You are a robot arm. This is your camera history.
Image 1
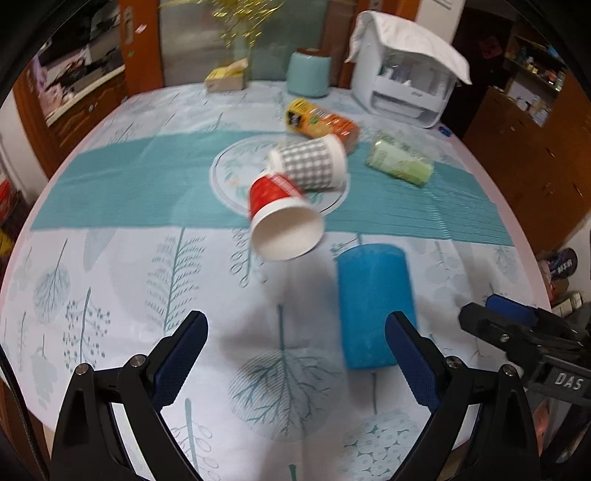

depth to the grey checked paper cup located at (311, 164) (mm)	249
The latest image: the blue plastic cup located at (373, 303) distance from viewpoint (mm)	168
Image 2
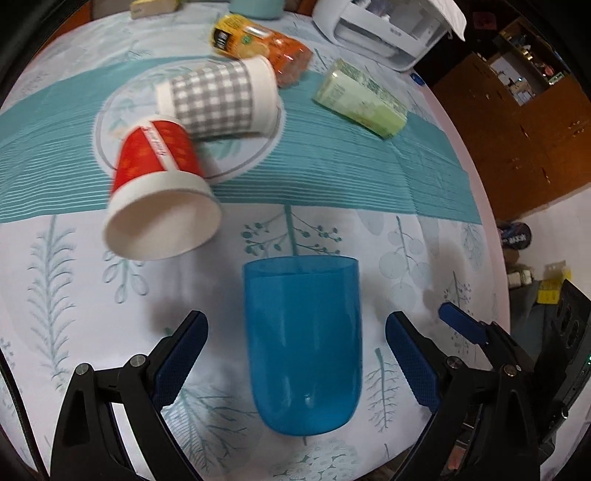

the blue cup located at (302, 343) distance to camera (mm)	102
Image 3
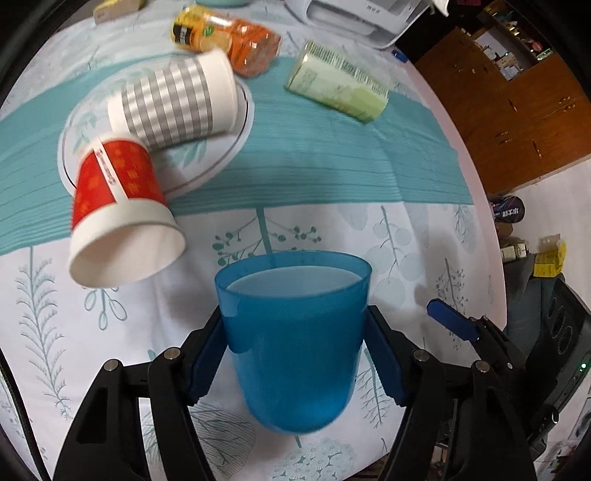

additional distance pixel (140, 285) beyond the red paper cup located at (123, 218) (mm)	52
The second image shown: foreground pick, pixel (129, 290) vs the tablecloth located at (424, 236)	pixel (129, 290)
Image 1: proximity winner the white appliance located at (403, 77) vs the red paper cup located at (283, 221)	red paper cup
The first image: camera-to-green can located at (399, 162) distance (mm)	308
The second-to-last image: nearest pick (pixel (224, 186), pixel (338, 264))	pixel (338, 264)
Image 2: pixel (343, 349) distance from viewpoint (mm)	106
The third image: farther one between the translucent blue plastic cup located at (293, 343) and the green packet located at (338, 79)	green packet
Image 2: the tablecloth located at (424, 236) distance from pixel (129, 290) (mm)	298
